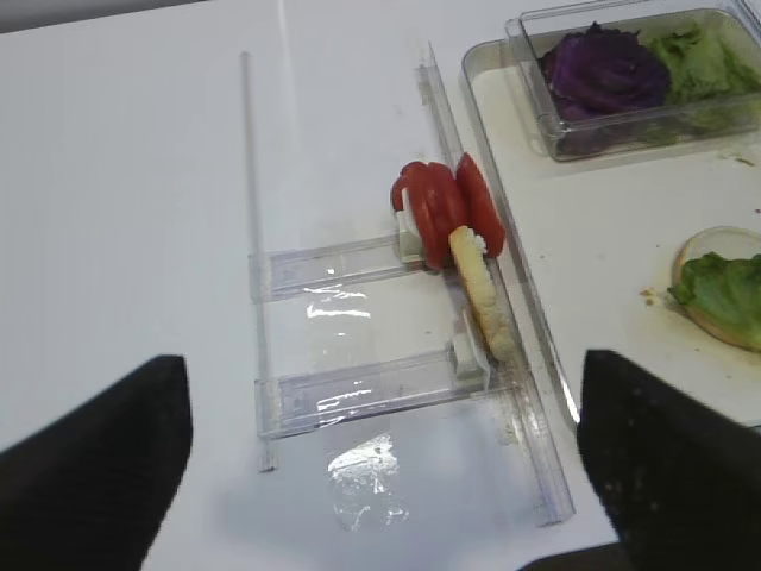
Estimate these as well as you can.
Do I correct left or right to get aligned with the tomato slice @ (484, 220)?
Pretty sure it's right.
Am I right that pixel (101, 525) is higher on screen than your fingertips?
No.
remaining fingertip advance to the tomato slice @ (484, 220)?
Something like 0.269 m.
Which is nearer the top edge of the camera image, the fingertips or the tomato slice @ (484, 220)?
The tomato slice @ (484, 220) is closer to the top edge than the fingertips.
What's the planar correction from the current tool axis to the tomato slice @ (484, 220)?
Move 0.070 m right and 0.049 m down.
